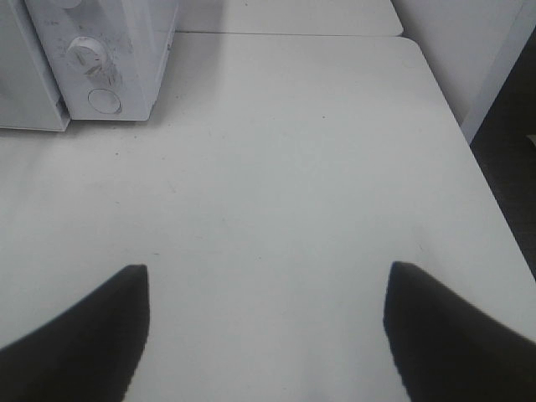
* **depth reading for the round button at pixel (105, 100):** 48.9 centimetres
* **the round button at pixel (105, 100) left-right relation to gripper:** left
